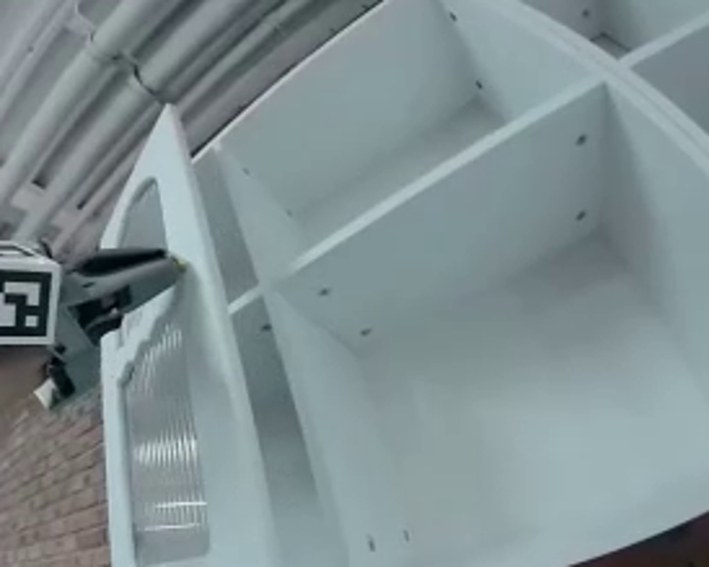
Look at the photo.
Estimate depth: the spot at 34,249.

23.5 centimeters from the camera.

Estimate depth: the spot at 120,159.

110.9 centimeters from the camera.

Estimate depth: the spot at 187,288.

32.9 centimeters from the camera.

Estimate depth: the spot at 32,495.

86.6 centimeters from the camera.

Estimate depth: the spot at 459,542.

44.4 centimeters from the camera.

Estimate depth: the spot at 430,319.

58.6 centimeters from the camera.

